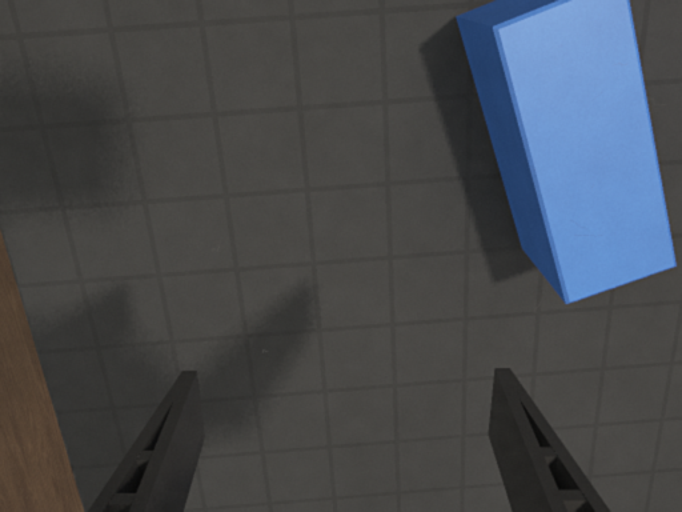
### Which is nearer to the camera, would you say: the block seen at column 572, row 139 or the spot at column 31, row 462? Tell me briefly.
Going with the block seen at column 572, row 139.

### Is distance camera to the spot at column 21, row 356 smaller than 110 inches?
yes

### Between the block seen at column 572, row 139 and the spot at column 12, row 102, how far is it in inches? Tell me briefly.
The distance is about 8.0 inches.

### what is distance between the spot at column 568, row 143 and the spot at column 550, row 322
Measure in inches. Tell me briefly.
They're about 4.5 inches apart.

